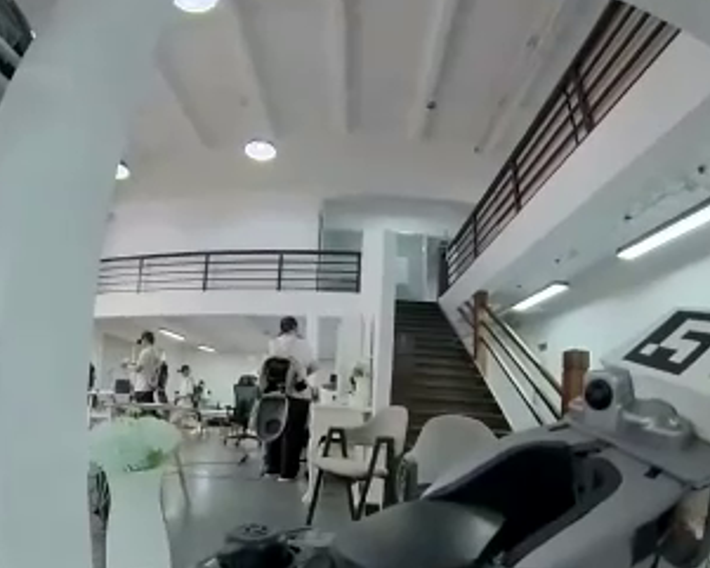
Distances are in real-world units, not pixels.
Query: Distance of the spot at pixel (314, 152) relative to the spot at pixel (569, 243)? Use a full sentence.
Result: Measured point to point, the spot at pixel (569, 243) and the spot at pixel (314, 152) are 4.94m apart.
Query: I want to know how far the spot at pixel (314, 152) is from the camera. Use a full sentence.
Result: From the viewpoint of this photo, the spot at pixel (314, 152) is 6.94m away.
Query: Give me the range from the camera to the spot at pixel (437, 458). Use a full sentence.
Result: Relative to the camera, the spot at pixel (437, 458) sits at a depth of 1.15m.
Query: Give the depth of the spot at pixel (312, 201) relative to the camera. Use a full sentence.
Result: From where the picture was taken, the spot at pixel (312, 201) is about 6.80m away.
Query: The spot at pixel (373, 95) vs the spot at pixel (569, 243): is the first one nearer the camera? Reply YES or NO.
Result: NO
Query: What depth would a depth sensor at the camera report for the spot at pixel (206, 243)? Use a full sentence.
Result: Measured from the camera, the spot at pixel (206, 243) is 6.51m away.
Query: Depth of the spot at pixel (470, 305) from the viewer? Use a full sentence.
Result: From where the picture was taken, the spot at pixel (470, 305) is about 4.95m away.
